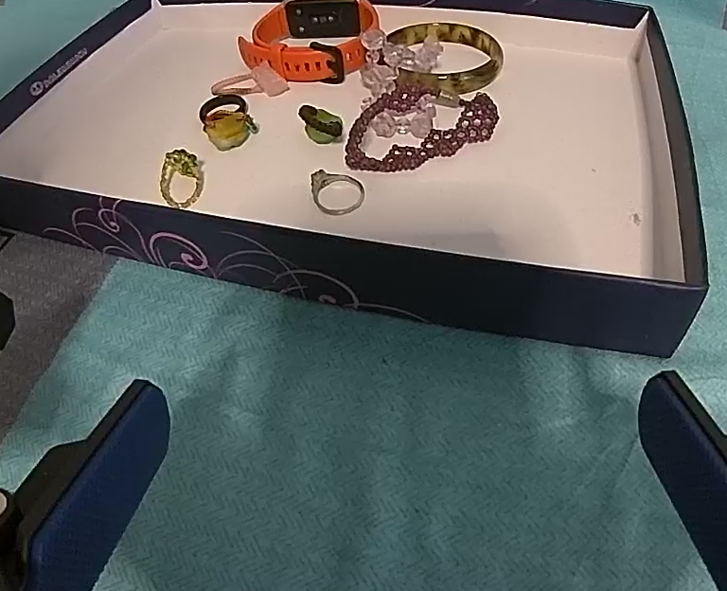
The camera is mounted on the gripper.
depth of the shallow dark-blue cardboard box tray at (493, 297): 152 mm
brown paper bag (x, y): brown paper bag not found
